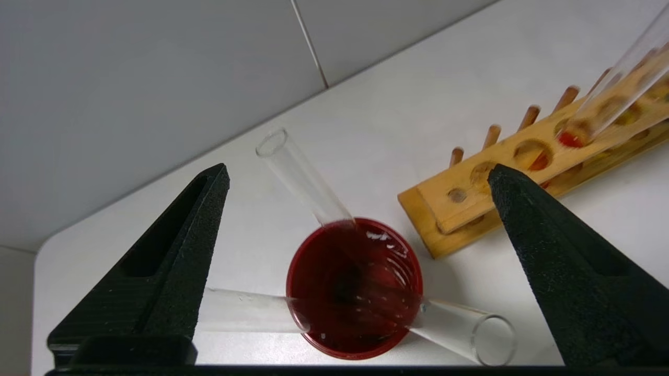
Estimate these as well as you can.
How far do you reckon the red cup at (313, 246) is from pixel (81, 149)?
About 256 mm
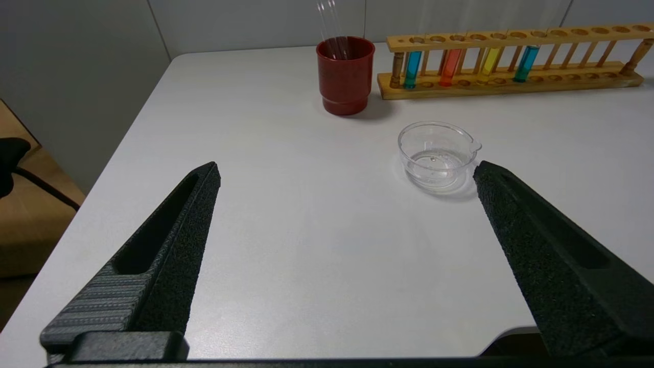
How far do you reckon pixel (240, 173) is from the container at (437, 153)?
About 247 mm
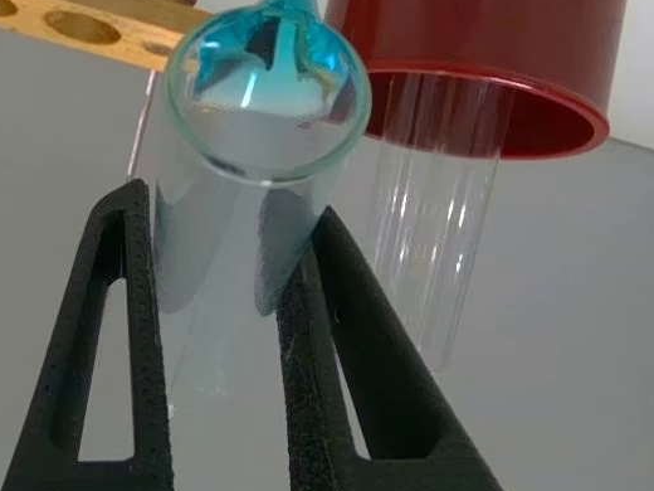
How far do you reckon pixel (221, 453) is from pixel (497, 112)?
About 261 mm
